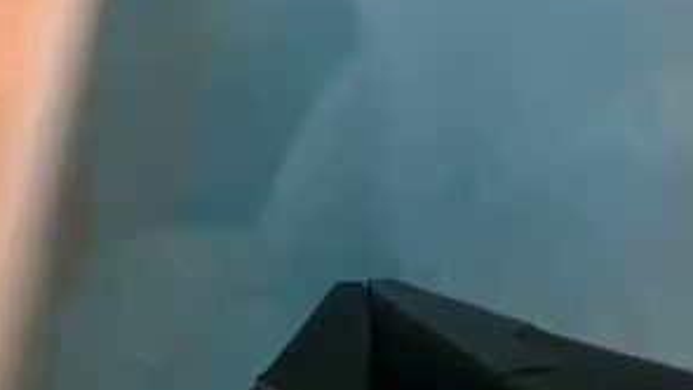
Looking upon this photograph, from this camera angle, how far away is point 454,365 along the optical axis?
0.267ft

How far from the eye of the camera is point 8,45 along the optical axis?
1.224 feet

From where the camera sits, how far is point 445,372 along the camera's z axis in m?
0.077

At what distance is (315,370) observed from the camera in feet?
0.252
